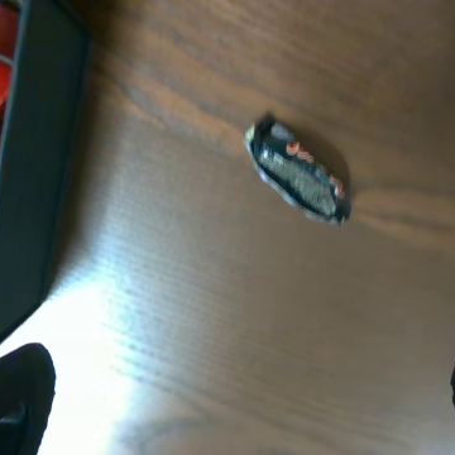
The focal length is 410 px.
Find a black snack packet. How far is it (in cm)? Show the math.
Location: (293, 172)
Edge pixels: (249, 129), (342, 220)
Apparent size = √((342 - 249)² + (220 - 129)²) = 130 px
Physical size ≈ 8.2 cm
Depth = focal length · physical size / apparent size = 410 · 8.2 / 130 = 25.9 cm
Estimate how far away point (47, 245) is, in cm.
26.0
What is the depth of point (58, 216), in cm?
26.4
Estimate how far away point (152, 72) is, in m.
0.256
